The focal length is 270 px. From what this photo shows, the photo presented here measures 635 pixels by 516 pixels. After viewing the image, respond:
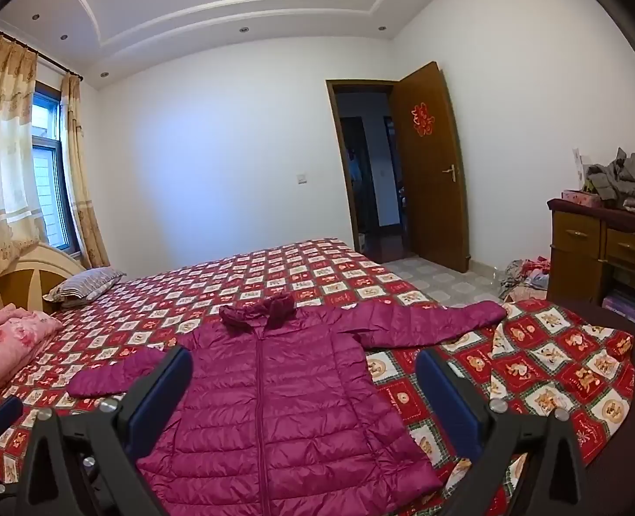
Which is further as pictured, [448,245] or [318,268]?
[448,245]

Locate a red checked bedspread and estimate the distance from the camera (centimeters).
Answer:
[266, 272], 112.8 centimeters

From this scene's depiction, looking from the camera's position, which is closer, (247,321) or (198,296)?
(247,321)

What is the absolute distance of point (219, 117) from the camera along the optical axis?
2.069 meters

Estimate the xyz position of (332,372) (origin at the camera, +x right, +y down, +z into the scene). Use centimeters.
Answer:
(2.4, 17.3, 38.3)

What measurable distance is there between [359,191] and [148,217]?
9.486ft

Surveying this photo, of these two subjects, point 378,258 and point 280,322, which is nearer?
point 280,322

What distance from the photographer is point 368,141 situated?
3782 mm

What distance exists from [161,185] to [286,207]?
1.160m

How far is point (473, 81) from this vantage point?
1.454 metres

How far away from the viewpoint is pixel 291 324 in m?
0.579

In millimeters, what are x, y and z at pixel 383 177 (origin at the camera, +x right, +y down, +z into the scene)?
(1016, -1241, 3955)

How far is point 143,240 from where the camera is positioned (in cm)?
207.8

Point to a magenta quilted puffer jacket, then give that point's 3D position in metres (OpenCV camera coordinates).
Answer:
(275, 402), at (-0.055, 0.196, 0.326)

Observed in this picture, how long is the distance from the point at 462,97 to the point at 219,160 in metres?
2.112

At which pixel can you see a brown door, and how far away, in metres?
(432, 167), 2.244 metres

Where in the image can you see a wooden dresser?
[602, 246]

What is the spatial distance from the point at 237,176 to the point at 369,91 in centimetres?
167.6

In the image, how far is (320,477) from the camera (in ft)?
0.698

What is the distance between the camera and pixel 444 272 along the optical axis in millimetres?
2285

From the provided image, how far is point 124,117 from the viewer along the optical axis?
1799 millimetres
